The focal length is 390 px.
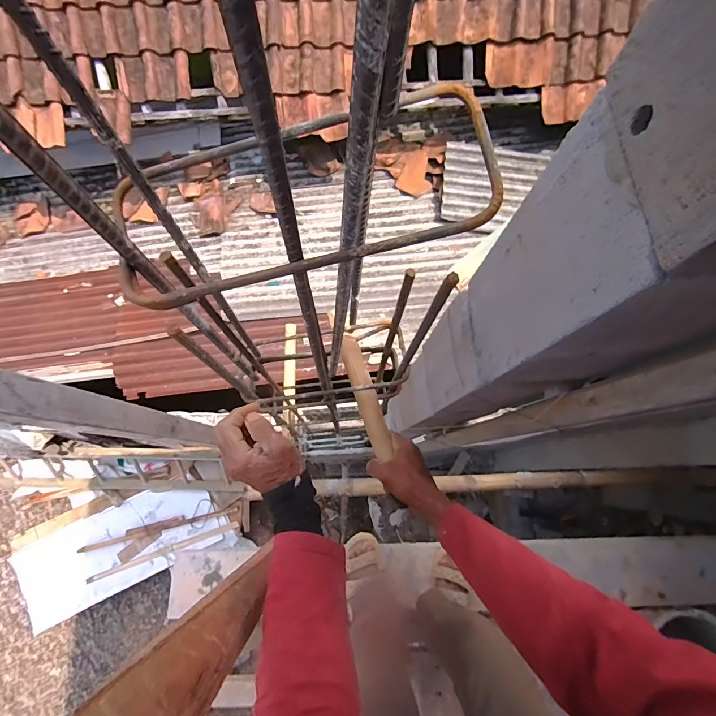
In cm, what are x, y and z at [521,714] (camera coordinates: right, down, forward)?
(23.7, 51.8, 56.0)

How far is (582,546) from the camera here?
1173mm

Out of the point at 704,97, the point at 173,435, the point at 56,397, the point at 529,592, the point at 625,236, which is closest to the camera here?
the point at 704,97

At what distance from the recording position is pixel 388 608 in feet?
3.60

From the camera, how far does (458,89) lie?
23.8 cm

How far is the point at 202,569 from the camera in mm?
1208

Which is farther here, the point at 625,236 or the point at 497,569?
the point at 497,569

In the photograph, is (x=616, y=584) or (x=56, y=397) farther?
(x=616, y=584)

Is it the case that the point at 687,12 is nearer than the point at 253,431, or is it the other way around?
the point at 687,12

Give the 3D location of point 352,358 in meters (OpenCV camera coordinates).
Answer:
(-0.009, 0.000, 0.608)

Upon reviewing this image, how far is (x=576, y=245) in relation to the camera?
19.6 cm

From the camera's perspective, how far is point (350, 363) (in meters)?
0.61

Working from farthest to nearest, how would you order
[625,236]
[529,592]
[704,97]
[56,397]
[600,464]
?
[600,464] → [529,592] → [56,397] → [625,236] → [704,97]

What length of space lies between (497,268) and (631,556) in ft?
4.25

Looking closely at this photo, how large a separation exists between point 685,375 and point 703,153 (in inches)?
6.50

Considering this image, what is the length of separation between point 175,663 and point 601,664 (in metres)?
0.34

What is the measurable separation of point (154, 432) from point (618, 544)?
1327 mm

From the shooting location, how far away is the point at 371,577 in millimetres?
1124

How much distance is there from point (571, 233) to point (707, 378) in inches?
4.77

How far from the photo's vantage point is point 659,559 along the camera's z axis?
44.92 inches

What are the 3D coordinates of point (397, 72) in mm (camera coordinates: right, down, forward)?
(21, -153, 207)

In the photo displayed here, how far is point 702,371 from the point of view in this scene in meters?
0.22

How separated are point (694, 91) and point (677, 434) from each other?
174.3 cm
